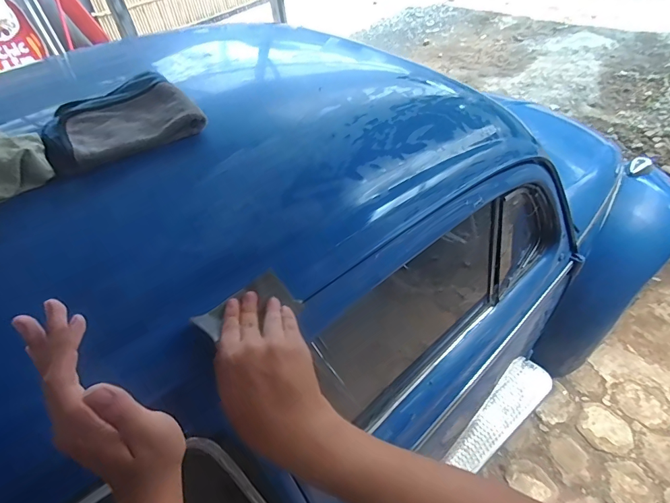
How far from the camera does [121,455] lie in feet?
0.912

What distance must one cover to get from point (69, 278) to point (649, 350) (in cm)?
210.2

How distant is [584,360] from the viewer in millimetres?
1640

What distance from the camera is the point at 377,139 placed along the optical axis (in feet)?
1.904

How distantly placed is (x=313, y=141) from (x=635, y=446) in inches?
63.77

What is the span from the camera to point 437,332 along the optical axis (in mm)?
1975

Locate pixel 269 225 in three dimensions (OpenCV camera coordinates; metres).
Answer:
(-0.083, -0.033, 0.481)

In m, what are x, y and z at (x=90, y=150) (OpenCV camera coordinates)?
(-0.295, -0.122, 0.460)

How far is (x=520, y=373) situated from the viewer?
4.703 feet

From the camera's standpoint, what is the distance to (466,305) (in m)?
2.027

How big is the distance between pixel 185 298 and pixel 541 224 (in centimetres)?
82.3

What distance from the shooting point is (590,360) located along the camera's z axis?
5.379 feet

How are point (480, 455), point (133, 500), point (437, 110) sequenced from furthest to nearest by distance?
1. point (480, 455)
2. point (437, 110)
3. point (133, 500)

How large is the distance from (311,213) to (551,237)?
72.6 centimetres

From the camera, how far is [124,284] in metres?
0.416

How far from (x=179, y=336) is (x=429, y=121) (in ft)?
1.657

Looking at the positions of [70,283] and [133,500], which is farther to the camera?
[70,283]

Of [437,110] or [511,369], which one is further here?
[511,369]

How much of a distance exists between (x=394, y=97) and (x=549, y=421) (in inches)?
55.97

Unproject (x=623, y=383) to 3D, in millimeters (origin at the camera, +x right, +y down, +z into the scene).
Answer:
(1154, 528, 1526)

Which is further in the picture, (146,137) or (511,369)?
(511,369)

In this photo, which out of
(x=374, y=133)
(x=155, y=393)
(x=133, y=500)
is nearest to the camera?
(x=133, y=500)

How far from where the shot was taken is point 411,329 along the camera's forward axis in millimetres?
1989
